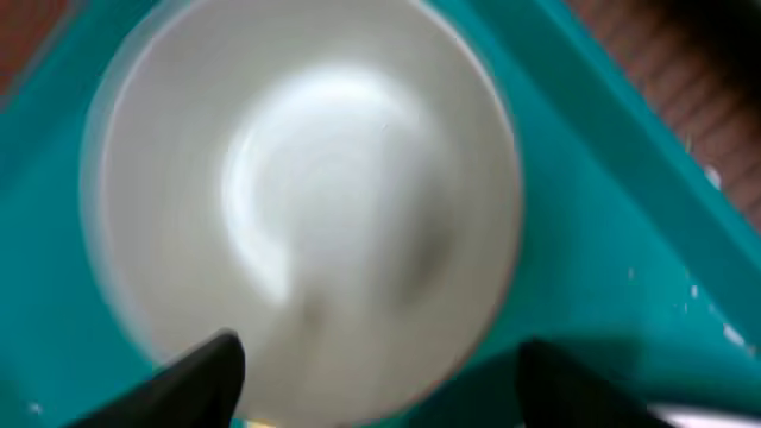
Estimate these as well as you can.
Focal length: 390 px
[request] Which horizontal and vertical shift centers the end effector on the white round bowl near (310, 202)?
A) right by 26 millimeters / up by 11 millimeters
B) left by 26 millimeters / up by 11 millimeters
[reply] B)
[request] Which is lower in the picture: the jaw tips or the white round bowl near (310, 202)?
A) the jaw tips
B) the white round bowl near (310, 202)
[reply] A)
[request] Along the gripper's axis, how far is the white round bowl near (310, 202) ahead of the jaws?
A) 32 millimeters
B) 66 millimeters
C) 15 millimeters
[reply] B)
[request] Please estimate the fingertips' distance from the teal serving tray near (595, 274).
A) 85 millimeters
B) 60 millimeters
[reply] A)
